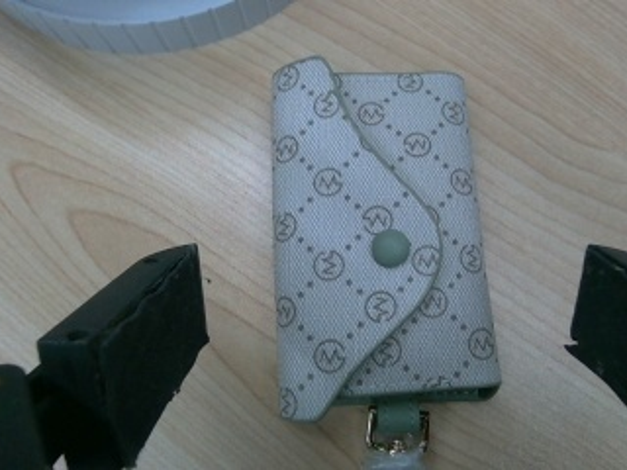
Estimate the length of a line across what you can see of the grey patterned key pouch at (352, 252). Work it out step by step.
Physical size ~ 6.0 cm
Edge pixels: (274, 256), (481, 248)
Size in pixels = sqrt((481 - 274)**2 + (256 - 248)**2) = 207 px
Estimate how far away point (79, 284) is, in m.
0.139
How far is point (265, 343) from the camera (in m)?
0.136
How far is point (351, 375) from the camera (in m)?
0.111
